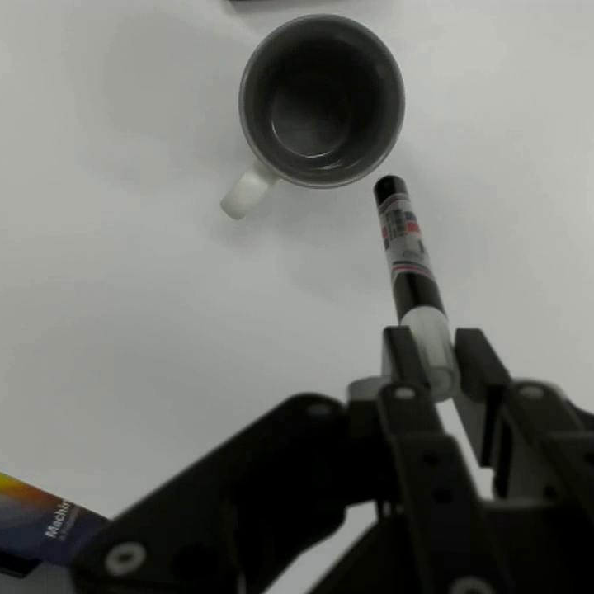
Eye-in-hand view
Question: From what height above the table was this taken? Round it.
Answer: Approx. 45 cm.

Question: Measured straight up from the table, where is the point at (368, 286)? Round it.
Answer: Approx. 0 cm.

